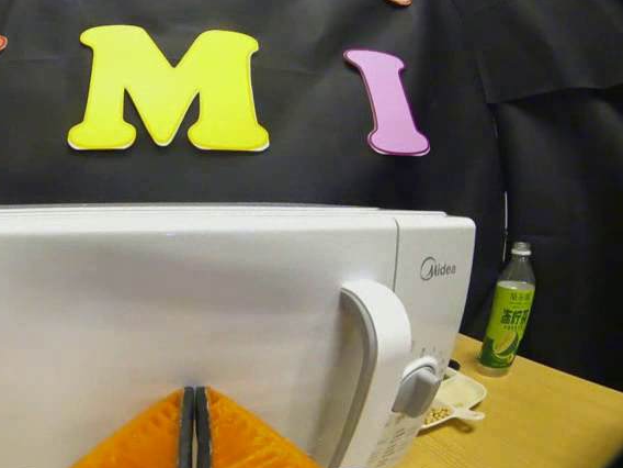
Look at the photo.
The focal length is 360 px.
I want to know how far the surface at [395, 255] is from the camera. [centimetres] 16.4 cm
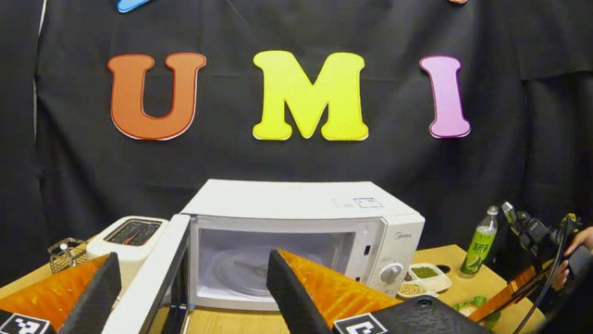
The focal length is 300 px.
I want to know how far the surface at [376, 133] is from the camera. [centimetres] 86.8 cm
